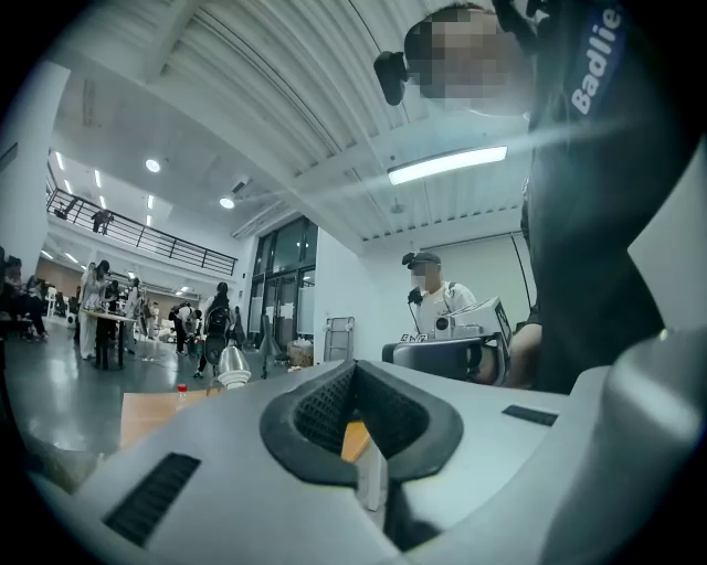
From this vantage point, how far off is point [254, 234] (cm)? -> 552.4 cm
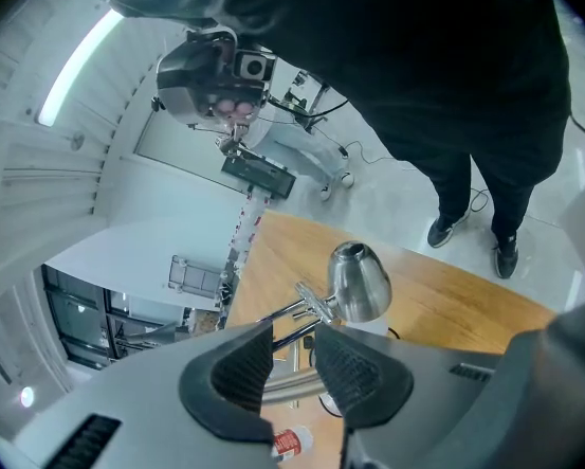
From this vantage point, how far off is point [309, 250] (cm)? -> 43.6 cm
